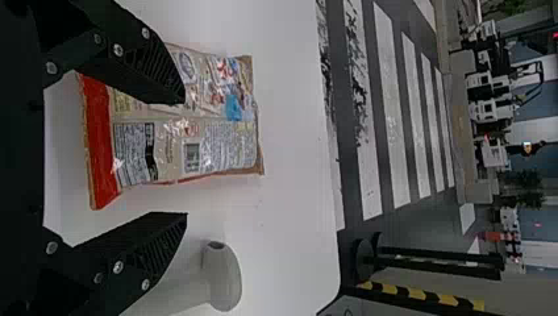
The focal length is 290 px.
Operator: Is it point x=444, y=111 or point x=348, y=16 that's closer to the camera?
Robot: Point x=348, y=16
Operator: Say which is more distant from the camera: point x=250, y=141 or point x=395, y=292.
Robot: Point x=395, y=292
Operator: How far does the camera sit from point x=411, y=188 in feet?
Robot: 11.2 feet
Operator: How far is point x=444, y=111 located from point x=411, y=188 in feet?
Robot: 9.0 feet
